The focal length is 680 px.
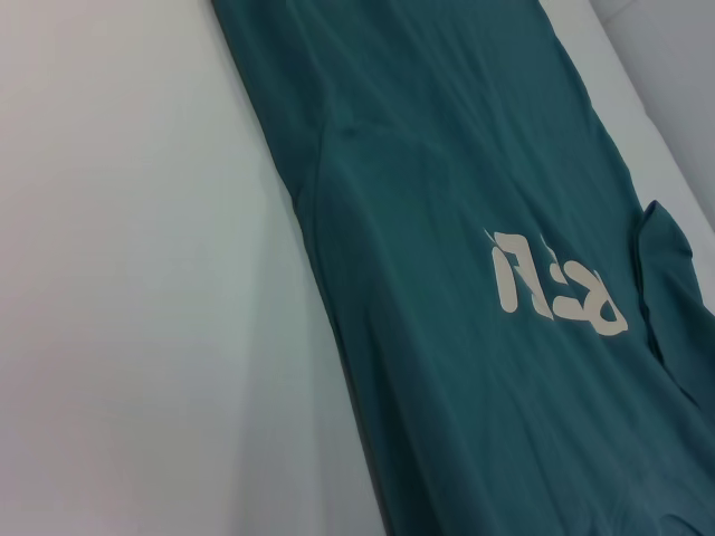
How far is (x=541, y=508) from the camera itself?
0.841ft

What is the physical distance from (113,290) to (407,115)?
19.8 centimetres

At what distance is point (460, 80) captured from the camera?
42.9cm

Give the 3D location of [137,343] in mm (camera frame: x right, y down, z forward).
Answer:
(-54, 18, 173)

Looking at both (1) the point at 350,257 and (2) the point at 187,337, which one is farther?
(1) the point at 350,257

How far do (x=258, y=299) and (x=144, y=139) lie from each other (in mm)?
60

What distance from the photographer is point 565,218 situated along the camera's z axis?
427 millimetres

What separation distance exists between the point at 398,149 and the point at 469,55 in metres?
0.19

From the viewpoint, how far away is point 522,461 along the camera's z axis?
26.2 centimetres

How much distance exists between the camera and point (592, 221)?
0.49 m

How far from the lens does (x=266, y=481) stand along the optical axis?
0.18 m

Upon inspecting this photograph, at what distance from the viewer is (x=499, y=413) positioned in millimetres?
267

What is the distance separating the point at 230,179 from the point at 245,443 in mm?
91

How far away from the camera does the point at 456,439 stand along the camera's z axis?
0.22 m

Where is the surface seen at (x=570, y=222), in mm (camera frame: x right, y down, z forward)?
(138, -31, 428)

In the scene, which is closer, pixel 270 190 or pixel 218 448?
pixel 218 448

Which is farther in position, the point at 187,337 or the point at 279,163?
the point at 279,163
